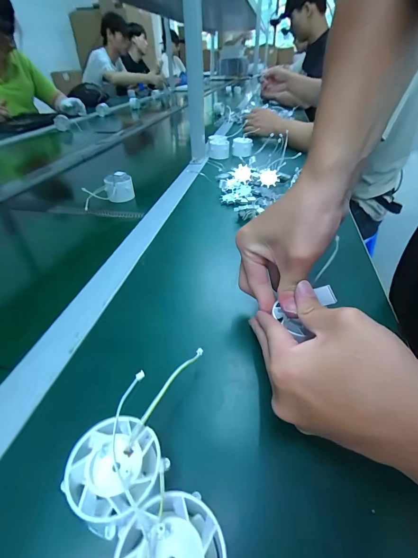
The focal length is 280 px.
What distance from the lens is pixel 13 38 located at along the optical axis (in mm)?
1114

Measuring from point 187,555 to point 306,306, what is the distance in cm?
16.1

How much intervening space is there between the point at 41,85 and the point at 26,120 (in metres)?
0.36

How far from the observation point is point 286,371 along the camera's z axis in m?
0.17

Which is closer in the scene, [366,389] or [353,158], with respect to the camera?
[366,389]

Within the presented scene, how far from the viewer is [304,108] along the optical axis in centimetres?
132.6

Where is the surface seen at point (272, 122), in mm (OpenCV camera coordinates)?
(182, -447, 795)

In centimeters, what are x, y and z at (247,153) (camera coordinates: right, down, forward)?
(9.7, -31.9, 70.9)

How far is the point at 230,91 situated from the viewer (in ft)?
6.28

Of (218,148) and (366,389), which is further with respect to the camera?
(218,148)

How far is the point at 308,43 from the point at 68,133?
1310mm

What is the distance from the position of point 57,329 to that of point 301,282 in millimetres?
232

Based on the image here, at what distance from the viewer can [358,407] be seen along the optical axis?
0.506 ft

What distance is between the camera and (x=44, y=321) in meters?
0.88

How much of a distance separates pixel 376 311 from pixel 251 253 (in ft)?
0.54

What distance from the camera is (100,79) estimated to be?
6.261 feet

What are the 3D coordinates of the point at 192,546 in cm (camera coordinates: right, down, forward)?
(-0.8, 12.5, 13.0)

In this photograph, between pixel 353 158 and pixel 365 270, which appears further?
pixel 365 270

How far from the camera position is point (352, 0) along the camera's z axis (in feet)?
0.73

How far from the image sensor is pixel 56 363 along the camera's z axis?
0.24 m

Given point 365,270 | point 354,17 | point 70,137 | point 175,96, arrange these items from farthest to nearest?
point 175,96 > point 70,137 > point 365,270 > point 354,17

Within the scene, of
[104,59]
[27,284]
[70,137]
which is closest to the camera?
[27,284]

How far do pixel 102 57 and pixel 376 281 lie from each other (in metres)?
2.30
